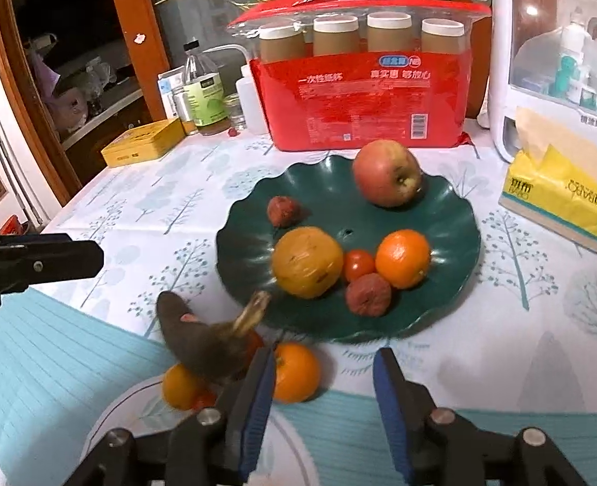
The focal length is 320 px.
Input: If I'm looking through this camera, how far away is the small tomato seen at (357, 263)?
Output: 24.1 centimetres
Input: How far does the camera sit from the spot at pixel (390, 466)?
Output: 15.2 centimetres
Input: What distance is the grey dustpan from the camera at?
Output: I don't see any grey dustpan in this image.
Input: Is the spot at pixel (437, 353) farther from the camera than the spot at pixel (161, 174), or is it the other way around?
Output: the spot at pixel (161, 174)
